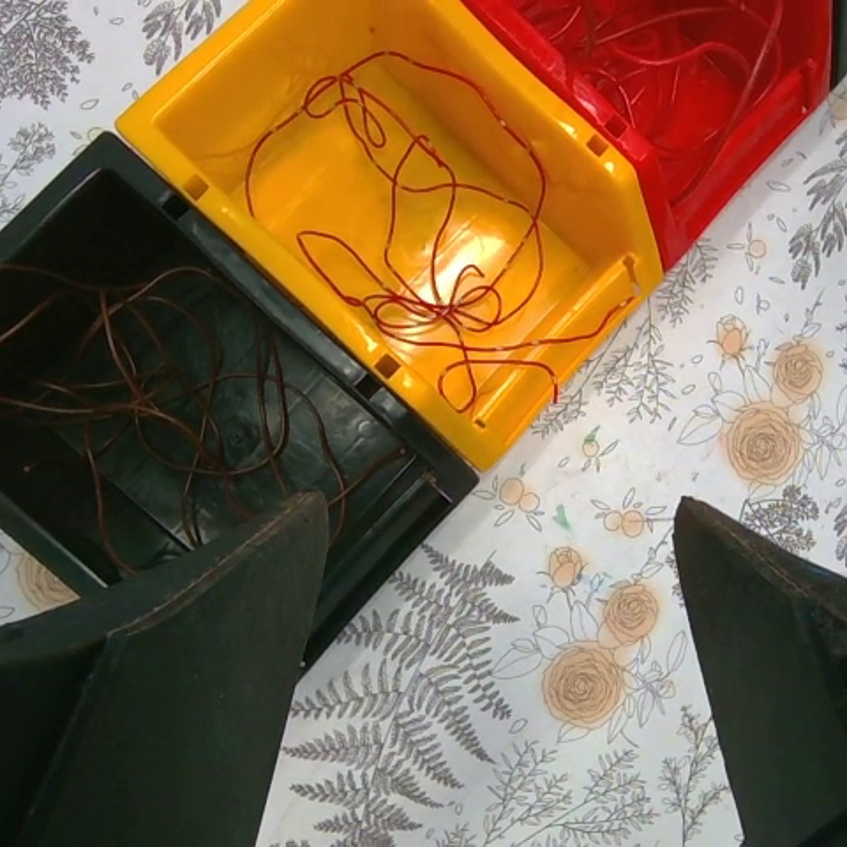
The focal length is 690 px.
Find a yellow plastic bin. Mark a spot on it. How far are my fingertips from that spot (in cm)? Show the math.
Where the fingertips would meet: at (500, 513), depth ≈ 14.9 cm
Yellow plastic bin: at (200, 124), depth ≈ 24.7 cm
Ahead = object depth - fingertip depth = 24.7 - 14.9 = 9.8 cm
Right of the fingertips ≈ -10.9 cm
Down from the fingertips ≈ -12.8 cm
Total distance = √(ahead² + right² + down²) = √(9.8² + (-10.9)² + (-12.8)²) = 19.5 cm
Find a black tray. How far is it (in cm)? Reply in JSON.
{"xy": [106, 221], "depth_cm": 24.3}
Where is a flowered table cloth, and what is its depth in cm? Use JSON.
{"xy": [832, 362], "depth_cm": 35.0}
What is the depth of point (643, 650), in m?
0.333
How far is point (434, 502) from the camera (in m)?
0.283
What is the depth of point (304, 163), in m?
0.311
